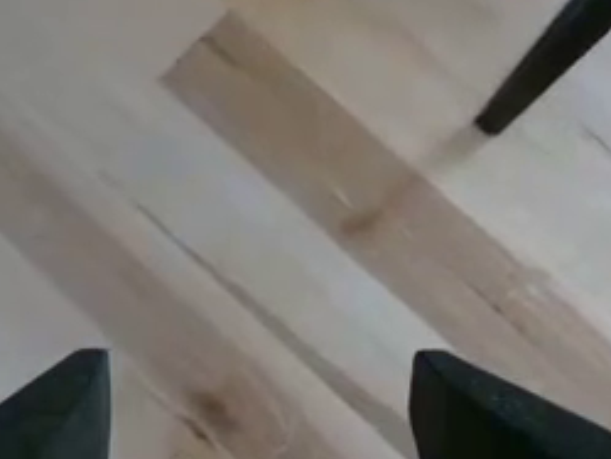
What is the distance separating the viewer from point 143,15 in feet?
1.07

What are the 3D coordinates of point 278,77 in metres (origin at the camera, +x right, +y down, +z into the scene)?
(-0.012, -0.062, 0.330)

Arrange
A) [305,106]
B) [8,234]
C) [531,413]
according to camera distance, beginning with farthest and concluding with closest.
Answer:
[305,106]
[8,234]
[531,413]

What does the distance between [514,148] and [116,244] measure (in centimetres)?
16.6

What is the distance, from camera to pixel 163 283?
0.996ft

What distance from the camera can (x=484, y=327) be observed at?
322 mm

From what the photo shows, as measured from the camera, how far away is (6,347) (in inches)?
11.32

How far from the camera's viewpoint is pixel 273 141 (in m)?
0.32

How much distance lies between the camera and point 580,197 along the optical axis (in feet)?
1.12

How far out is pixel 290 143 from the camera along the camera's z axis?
1.064ft

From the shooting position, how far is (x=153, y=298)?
0.989 ft

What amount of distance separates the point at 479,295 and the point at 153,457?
141 millimetres

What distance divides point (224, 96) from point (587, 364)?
177 mm

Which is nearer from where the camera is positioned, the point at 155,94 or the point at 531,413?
the point at 531,413

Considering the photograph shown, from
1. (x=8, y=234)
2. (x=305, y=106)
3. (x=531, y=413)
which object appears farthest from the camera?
(x=305, y=106)

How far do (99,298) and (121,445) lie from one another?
5.6 cm

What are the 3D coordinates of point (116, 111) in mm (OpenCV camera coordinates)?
(-77, -48, 314)

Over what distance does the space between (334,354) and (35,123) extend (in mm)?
149

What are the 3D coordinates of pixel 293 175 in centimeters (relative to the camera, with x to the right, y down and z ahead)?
(-0.6, -2.2, 32.2)

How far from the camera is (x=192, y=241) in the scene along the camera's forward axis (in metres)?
0.31

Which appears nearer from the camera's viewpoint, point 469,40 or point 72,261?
point 72,261

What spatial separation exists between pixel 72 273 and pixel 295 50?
0.425 feet

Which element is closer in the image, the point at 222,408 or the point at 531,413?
the point at 531,413
